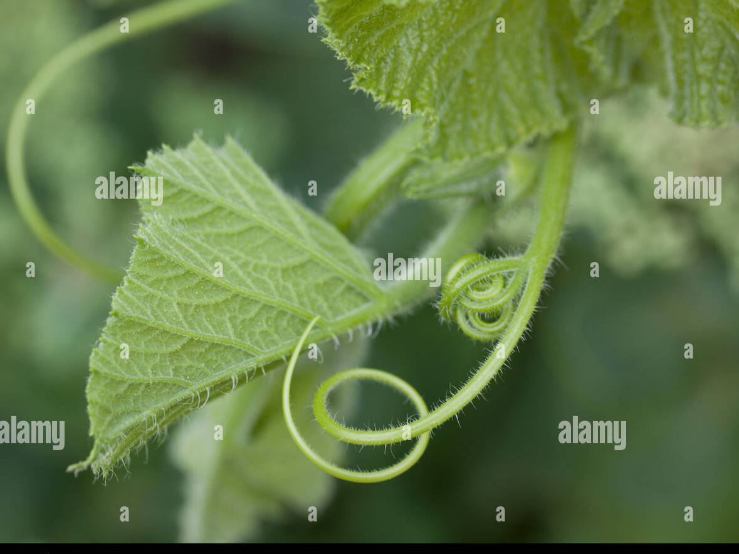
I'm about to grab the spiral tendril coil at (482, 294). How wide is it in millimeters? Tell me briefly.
Something like 14 millimeters.

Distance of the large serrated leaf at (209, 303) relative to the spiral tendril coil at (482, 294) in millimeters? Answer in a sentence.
It comes to 45 millimeters.

